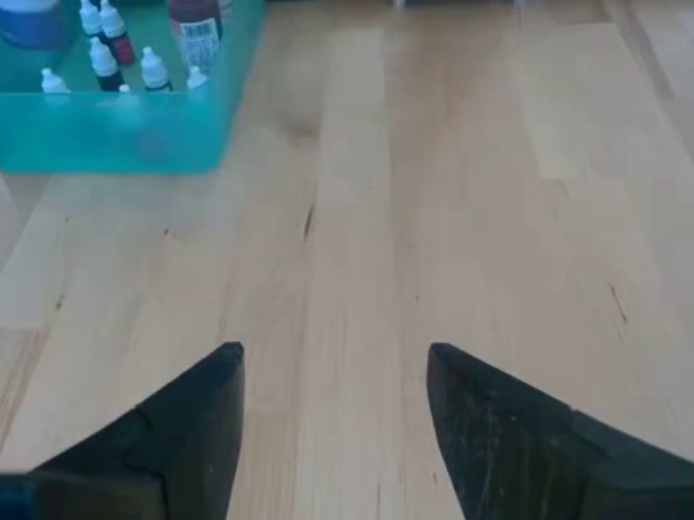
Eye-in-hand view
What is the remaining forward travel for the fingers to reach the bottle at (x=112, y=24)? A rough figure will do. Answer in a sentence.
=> The bottle at (x=112, y=24) lies ahead of the gripper tips, along the gripper axis, by 14 in.
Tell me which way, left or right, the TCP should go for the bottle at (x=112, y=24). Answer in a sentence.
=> To center on the bottle at (x=112, y=24), the arm must translate left.
